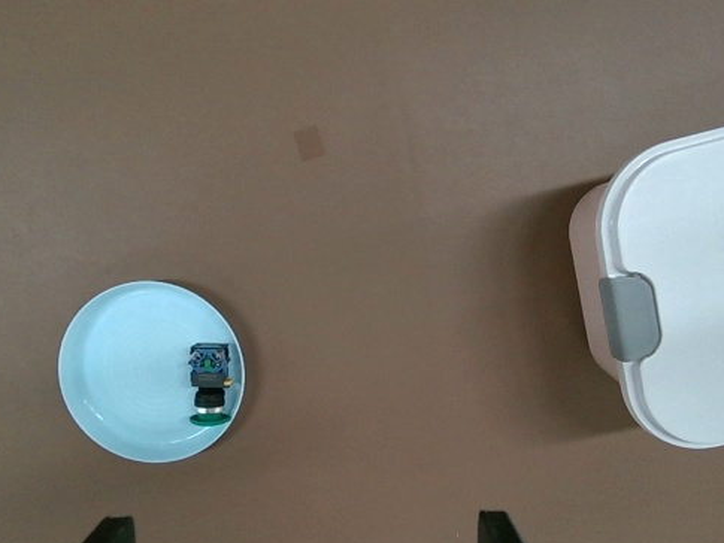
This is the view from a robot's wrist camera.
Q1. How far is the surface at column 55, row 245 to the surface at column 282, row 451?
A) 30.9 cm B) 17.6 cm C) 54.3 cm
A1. A) 30.9 cm

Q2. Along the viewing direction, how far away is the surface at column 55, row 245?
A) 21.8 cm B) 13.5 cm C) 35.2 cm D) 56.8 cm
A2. D) 56.8 cm

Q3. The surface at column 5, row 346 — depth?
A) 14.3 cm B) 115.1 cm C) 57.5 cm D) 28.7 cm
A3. C) 57.5 cm

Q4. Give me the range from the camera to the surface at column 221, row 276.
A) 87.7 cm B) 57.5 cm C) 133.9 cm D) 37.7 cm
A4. B) 57.5 cm

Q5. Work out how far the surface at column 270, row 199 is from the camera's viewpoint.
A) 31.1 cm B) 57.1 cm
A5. B) 57.1 cm

